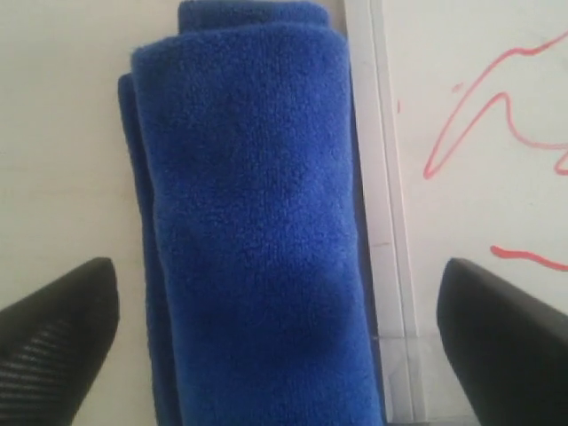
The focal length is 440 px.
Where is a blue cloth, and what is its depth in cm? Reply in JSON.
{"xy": [241, 148], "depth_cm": 13.3}
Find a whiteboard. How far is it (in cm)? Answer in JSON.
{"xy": [460, 82], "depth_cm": 16.5}
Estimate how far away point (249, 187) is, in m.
0.133
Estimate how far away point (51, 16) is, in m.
0.180
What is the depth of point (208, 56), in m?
0.134
